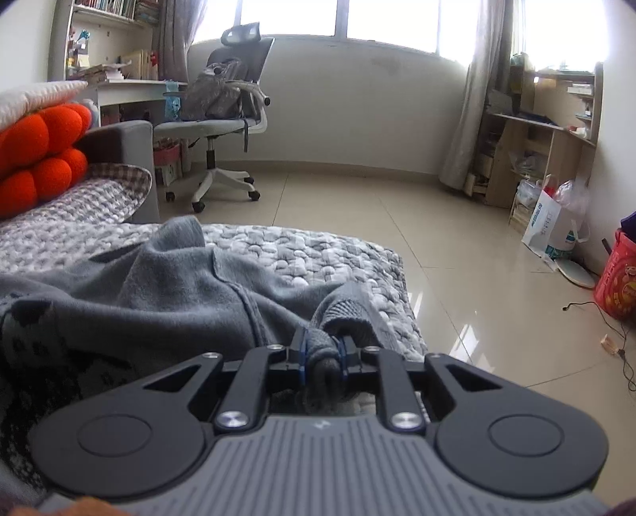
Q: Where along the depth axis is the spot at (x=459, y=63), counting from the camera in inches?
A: About 68.9in.
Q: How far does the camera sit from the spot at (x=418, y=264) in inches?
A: I'd say 44.9in.
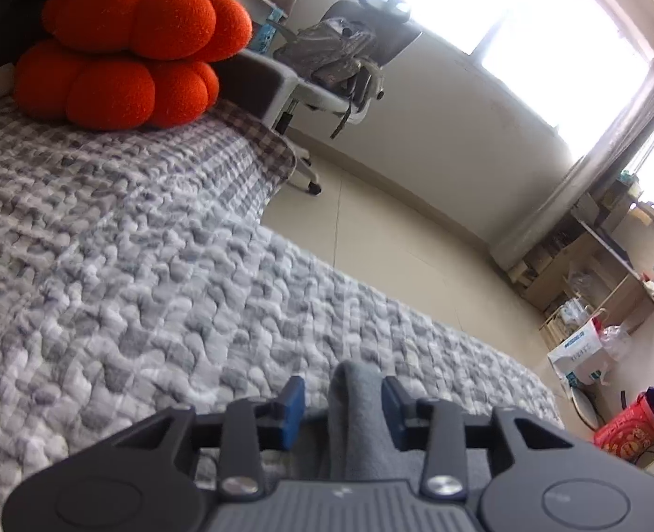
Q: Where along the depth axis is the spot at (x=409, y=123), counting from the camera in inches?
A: About 82.1in.
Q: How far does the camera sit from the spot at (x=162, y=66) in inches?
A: I'd say 16.0in.
